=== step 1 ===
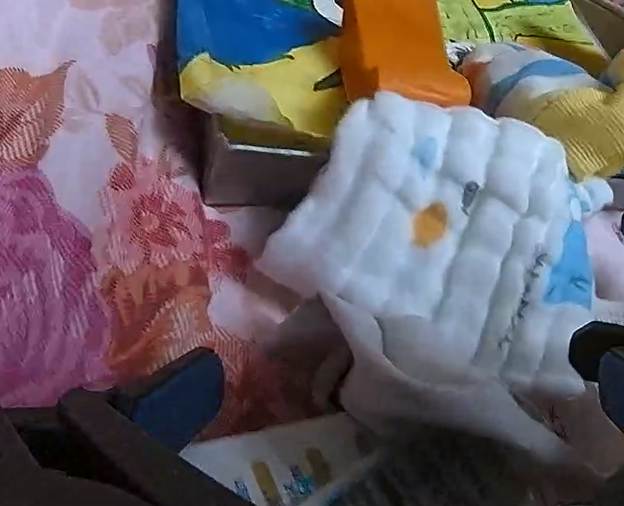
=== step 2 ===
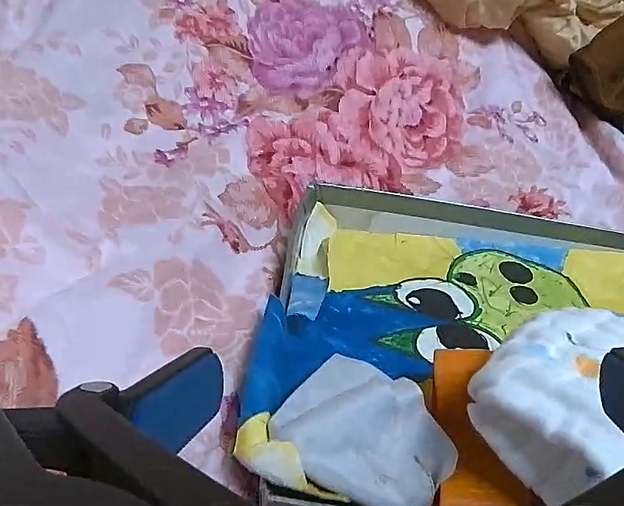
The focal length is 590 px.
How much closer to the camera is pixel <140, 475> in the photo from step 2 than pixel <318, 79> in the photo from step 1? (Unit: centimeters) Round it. 19 centimetres
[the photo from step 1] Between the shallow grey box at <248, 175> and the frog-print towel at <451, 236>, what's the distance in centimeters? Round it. ~7 centimetres
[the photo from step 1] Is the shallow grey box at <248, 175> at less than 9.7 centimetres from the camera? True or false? False
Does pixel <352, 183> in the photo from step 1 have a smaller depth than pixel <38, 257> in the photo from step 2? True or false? True
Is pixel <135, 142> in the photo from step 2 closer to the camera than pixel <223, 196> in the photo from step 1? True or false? False
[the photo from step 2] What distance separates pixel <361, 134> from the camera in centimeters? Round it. ~51 centimetres
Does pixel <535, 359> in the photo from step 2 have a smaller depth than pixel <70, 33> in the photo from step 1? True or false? False
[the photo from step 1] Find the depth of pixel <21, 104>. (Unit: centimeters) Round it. ~17 centimetres
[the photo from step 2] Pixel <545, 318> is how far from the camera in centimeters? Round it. ~25 centimetres
